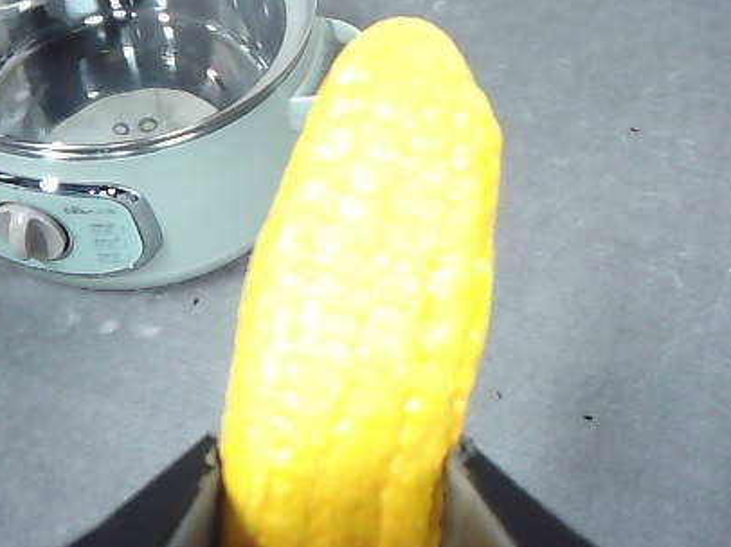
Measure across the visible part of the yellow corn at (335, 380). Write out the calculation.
Real span ~ 3.3 cm
Edges: (233, 365), (466, 400)
Span in the image = sqrt((466 - 233)**2 + (400 - 365)**2) = 236 px
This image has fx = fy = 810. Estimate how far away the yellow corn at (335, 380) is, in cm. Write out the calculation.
Depth = focal length * real span / span in the image = 810 * 3.3 / 236 = 11.3 cm
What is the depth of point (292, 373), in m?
0.11
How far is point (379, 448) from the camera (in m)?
0.11
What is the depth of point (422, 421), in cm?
11.2
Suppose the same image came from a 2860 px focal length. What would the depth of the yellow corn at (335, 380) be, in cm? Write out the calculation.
Depth = focal length * real span / span in the image = 2860 * 3.3 / 236 = 40.0 cm
